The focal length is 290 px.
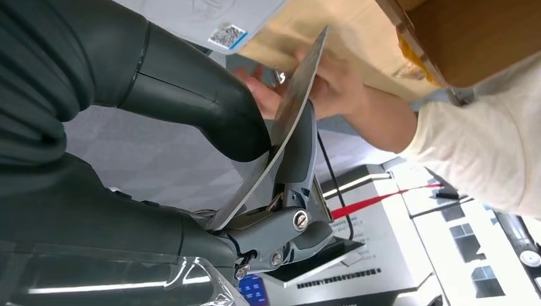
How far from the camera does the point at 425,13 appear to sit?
181 millimetres

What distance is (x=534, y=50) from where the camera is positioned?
0.15 metres

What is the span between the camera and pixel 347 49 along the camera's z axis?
33.1cm

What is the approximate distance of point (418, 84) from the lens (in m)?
0.48

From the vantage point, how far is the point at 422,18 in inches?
7.14

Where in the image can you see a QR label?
(226, 36)

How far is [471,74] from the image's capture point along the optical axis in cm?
16.3

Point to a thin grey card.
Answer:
(289, 119)
